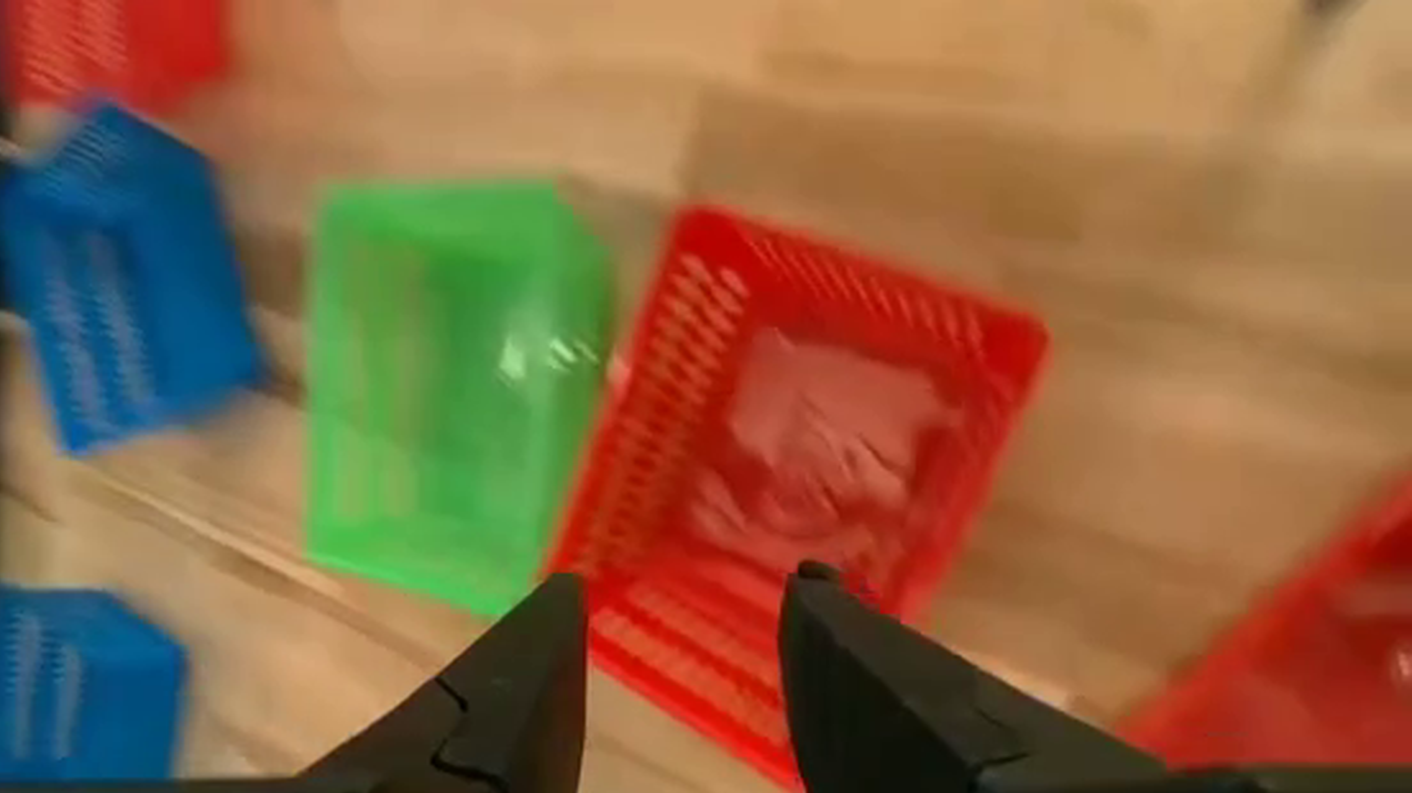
* **width of the blue basket at (124, 290) (mm):** 120
* **closer one (the red basket at (812, 410), the blue basket at (124, 290)):** red basket
